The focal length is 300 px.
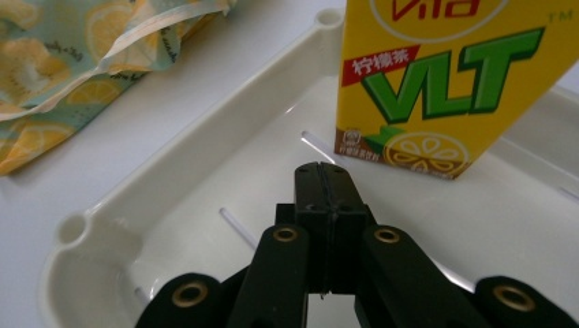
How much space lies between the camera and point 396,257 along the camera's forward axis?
0.07 m

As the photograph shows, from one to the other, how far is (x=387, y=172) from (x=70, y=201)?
0.608 feet

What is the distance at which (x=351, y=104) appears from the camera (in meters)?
0.12

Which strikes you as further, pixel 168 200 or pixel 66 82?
pixel 66 82

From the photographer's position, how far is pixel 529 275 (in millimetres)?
125

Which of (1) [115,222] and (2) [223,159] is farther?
(2) [223,159]

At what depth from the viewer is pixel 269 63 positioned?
153 mm

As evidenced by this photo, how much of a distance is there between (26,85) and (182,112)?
0.320ft

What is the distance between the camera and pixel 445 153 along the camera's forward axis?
0.13 metres

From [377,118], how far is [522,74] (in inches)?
1.96

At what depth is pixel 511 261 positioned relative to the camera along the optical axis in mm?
128

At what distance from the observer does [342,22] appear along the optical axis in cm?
16.0

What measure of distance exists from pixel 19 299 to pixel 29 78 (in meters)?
0.13

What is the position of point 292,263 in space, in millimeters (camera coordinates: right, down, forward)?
(1, 21, 64)

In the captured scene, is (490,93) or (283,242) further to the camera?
(490,93)

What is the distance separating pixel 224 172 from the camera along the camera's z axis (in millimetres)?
168

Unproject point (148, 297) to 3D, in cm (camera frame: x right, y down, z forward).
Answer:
(-6.9, 6.6, 14.5)

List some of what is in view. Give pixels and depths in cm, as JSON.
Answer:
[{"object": "bag", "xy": [82, 62], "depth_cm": 19.8}, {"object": "carton", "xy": [444, 82], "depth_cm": 10.0}]
